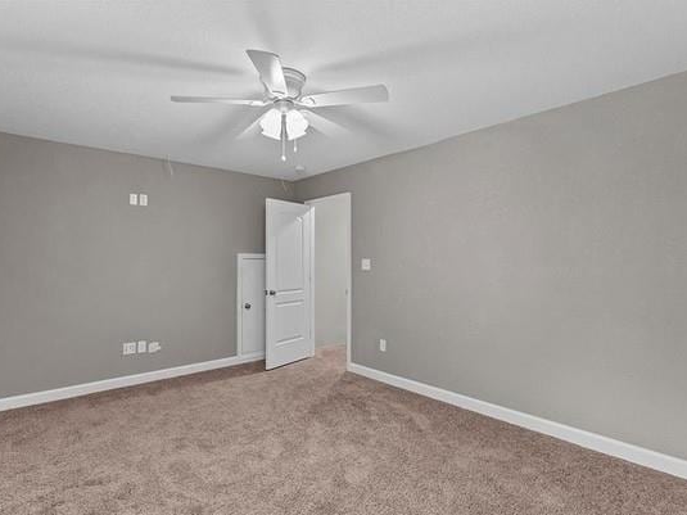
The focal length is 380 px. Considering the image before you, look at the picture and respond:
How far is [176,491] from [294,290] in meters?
2.99

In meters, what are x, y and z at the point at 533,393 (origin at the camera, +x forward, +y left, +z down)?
(2.96, -1.44, 1.03)

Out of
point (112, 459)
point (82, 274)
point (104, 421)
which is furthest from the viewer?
point (82, 274)

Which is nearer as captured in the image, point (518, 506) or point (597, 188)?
point (518, 506)

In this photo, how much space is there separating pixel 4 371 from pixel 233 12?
3.54 metres

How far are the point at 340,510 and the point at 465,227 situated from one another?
2408mm

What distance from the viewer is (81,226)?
11.7 feet

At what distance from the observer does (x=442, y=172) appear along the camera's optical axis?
359cm

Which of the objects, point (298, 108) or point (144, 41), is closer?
point (144, 41)

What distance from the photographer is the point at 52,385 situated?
338cm

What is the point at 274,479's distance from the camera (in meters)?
2.19

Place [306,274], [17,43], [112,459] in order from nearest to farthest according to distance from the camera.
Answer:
[17,43], [112,459], [306,274]

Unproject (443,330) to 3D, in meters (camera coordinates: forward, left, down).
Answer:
(3.56, -0.92, 0.68)

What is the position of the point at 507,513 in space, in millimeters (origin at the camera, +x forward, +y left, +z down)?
(1967, -826, 1293)

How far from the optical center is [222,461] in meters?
2.37

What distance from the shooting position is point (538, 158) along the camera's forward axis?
9.71 feet

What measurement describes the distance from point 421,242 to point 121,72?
278 centimetres

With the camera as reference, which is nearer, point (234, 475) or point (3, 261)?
point (234, 475)

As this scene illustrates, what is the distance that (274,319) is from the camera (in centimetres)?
458

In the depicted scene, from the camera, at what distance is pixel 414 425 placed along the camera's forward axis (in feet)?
9.75

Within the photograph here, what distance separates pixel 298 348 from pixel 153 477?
2789 millimetres

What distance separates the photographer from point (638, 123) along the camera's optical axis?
2519mm

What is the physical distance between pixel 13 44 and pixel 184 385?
3.10m
